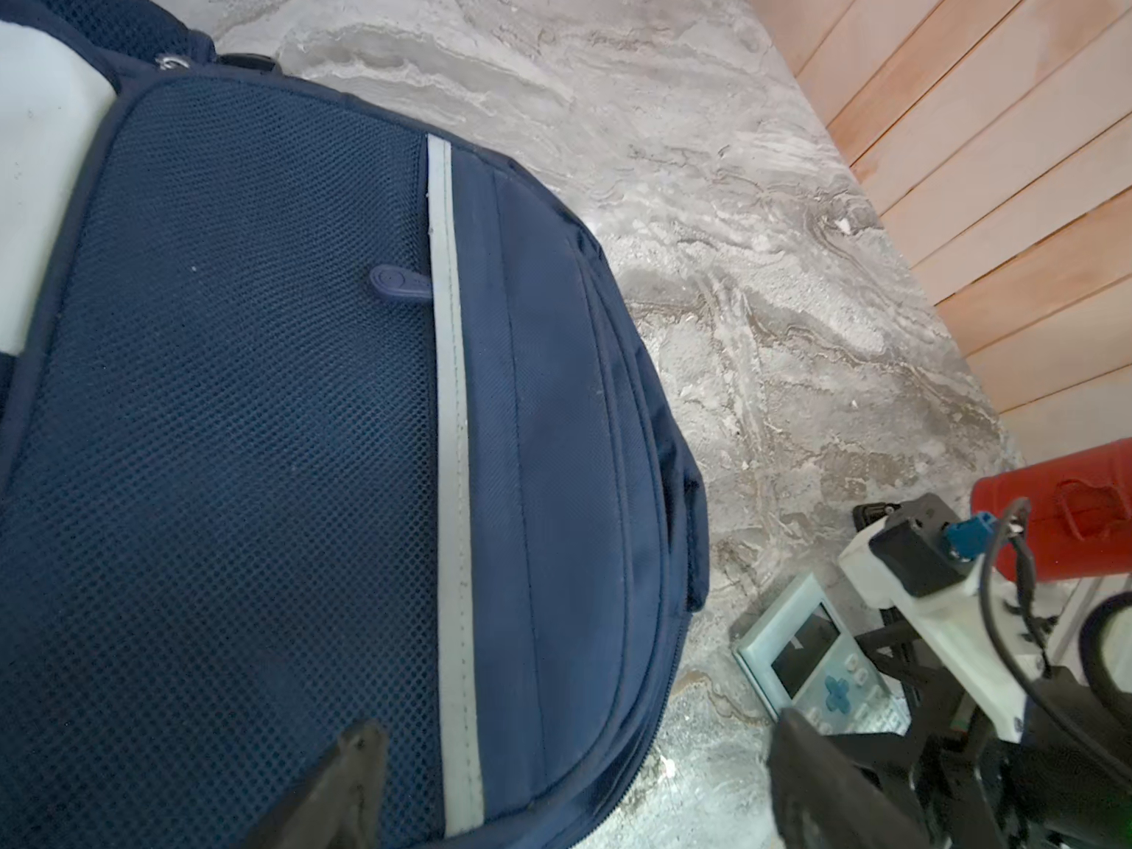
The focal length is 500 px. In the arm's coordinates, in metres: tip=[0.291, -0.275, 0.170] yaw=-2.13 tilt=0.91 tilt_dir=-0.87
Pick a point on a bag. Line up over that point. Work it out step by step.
Bag: at (340, 495)
Where the gripper would land: (504, 719)
Gap right in the picture ≈ -0.050 m
Gap up in the picture ≈ 0.055 m
Picture right, in the arm's axes = (cos(yaw), sin(yaw)) = (cos(-2.13), sin(-2.13)) = (-0.531, -0.848)
Picture up, in the arm's axes = (-sin(yaw), cos(yaw)) = (0.848, -0.531)
Move = gap right × picture right + gap up × picture up = -0.050 × (-0.531, -0.848) + 0.055 × (0.848, -0.531) = (0.073, 0.013) m
New position = tip + move = (0.291, -0.275) + (0.073, 0.013) = (0.364, -0.262) m
Distance to move = √(0.073² + 0.013²) = 0.074 m
Lined up before moving (within 0.02 m)? 0.074 ≥ 0.02, so no
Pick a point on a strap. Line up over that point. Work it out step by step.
Strap: at (463, 787)
Where the gripper would land: (504, 719)
Gap right in the picture ≈ -0.011 m
Gap up in the picture ≈ -0.015 m
Picture right, in the arm's axes = (cos(yaw), sin(yaw)) = (cos(-2.13), sin(-2.13)) = (-0.531, -0.848)
Picture up, in the arm's axes = (-sin(yaw), cos(yaw)) = (0.848, -0.531)
Move = gap right × picture right + gap up × picture up = -0.011 × (-0.531, -0.848) + (-0.015) × (0.848, -0.531) = (-0.007, 0.017) m
New position = tip + move = (0.291, -0.275) + (-0.007, 0.017) = (0.284, -0.258) m
Distance to move = √((-0.007)² + 0.017²) = 0.018 m
Lined up before moving (within 0.02 m)? 0.018 < 0.02, so yes
